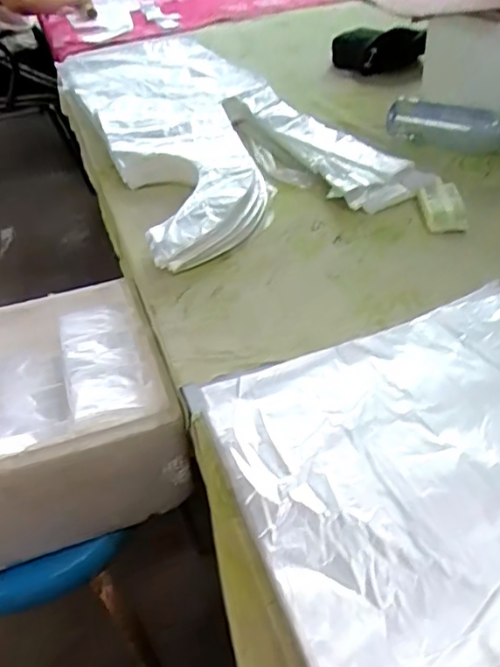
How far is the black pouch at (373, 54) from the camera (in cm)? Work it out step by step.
Edge pixels: (331, 50), (425, 48)
Actual size ≈ 19.2 cm
Size in pixels = √((425 - 331)² + (50 - 48)²) = 94 px
Focal length ≈ 530 px
Distance from the camera = focal length · actual size / size in pixels = 530 · 19.2 / 94 = 108.3 cm
